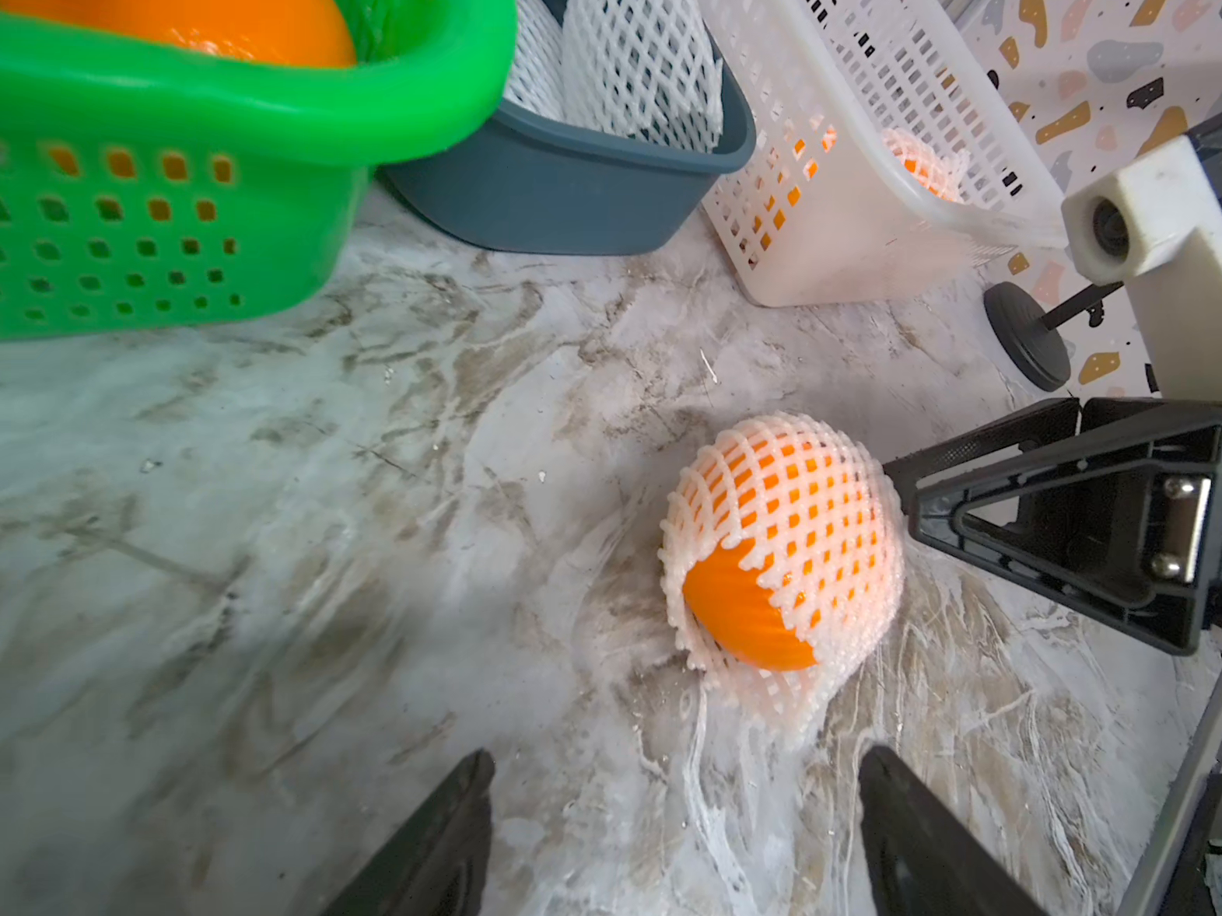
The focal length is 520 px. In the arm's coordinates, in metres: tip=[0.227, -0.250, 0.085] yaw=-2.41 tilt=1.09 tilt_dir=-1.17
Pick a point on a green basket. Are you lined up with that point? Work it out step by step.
Green basket: at (151, 179)
Spot straight below the gripper: (541, 787)
Error right in the image ≈ -0.107 m
Error up in the image ≈ 0.088 m
Image right, in the arm's axes = (cos(yaw), sin(yaw)) = (cos(-2.41), sin(-2.41)) = (-0.744, -0.668)
Image up, in the arm's axes = (-sin(yaw), cos(yaw)) = (0.668, -0.744)
Move = error right × image right + error up × image up = -0.107 × (-0.744, -0.668) + 0.088 × (0.668, -0.744) = (0.138, 0.006) m
Target = tip + move = (0.227, -0.250) + (0.138, 0.006) = (0.365, -0.244) m
Distance to move = √(0.138² + 0.006²) = 0.138 m
Lined up (within 0.02 m)? 0.138 ≥ 0.02, so no
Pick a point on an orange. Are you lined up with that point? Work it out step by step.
Orange: at (271, 29)
Spot straight below the gripper: (541, 787)
Error right in the image ≈ -0.103 m
Error up in the image ≈ 0.131 m
Image right, in the arm's axes = (cos(yaw), sin(yaw)) = (cos(-2.41), sin(-2.41)) = (-0.744, -0.668)
Image up, in the arm's axes = (-sin(yaw), cos(yaw)) = (0.668, -0.744)
Move = error right × image right + error up × image up = -0.103 × (-0.744, -0.668) + 0.131 × (0.668, -0.744) = (0.164, -0.029) m
Target = tip + move = (0.227, -0.250) + (0.164, -0.029) = (0.391, -0.279) m
Distance to move = √(0.164² + (-0.029)²) = 0.167 m
Lined up (within 0.02 m)? 0.167 ≥ 0.02, so no
